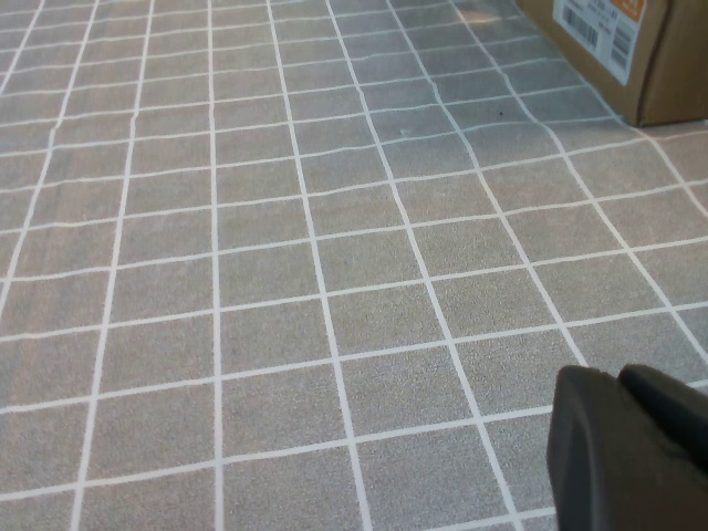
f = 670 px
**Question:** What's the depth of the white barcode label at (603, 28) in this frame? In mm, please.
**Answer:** around 406mm

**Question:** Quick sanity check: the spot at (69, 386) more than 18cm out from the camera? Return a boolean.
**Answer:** true

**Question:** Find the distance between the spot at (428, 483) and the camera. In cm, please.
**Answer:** around 23.5cm

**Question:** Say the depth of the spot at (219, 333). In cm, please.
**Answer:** around 29.1cm

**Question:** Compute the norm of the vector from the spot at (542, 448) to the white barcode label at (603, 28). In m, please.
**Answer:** around 0.280m

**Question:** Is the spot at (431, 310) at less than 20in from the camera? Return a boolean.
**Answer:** true

